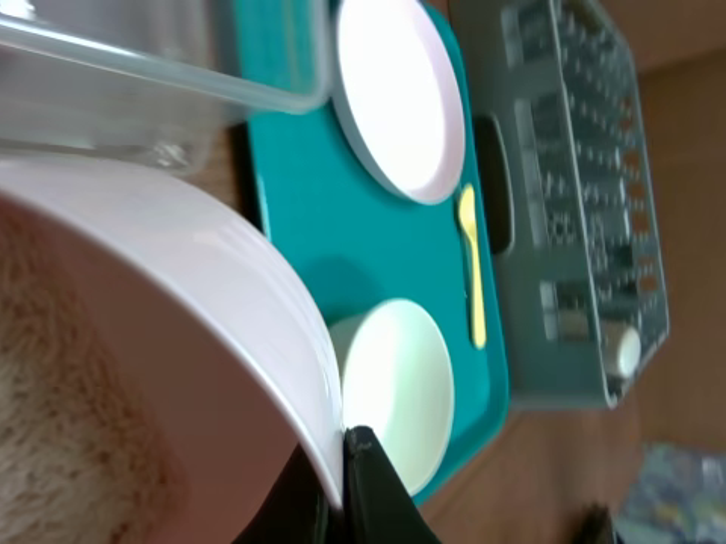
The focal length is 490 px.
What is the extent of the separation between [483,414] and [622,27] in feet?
2.294

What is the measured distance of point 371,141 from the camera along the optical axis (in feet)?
1.235

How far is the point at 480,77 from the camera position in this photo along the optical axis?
53.0 centimetres

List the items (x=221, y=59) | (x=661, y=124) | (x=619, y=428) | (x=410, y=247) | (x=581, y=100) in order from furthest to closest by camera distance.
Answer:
(x=661, y=124)
(x=619, y=428)
(x=581, y=100)
(x=410, y=247)
(x=221, y=59)

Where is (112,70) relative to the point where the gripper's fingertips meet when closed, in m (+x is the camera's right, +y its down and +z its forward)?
(-0.062, -0.089, 0.035)

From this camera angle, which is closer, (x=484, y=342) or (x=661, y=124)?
(x=484, y=342)

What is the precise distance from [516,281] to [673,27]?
0.618m

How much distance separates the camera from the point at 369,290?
364mm

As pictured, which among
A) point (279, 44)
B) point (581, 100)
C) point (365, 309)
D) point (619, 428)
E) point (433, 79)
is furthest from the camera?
point (619, 428)

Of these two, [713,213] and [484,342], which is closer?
[484,342]

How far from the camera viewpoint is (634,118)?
0.867 metres

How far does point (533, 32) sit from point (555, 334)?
1.002 feet

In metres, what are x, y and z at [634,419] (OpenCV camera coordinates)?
(0.564, 0.307, 1.041)

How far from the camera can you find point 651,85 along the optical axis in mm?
1038

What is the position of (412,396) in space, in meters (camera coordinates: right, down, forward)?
(0.033, 0.084, 0.331)

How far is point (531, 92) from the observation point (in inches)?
19.85

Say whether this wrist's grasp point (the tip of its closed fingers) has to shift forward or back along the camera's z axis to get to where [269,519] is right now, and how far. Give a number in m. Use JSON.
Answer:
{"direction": "back", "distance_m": 0.036}

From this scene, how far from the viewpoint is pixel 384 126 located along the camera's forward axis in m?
0.396

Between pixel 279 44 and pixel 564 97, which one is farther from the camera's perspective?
pixel 564 97

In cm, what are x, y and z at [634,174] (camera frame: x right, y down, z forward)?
(47.1, -16.9, 87.1)

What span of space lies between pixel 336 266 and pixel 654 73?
0.984 meters

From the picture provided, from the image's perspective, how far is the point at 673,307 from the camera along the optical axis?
1.043 meters

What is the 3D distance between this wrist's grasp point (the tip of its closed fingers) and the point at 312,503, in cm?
3.2

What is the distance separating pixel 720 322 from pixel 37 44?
1.195 meters

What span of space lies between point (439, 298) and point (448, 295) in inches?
0.68

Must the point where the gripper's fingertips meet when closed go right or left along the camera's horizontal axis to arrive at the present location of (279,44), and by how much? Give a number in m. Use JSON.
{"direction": "left", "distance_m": 0.029}

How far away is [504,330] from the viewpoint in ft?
1.755
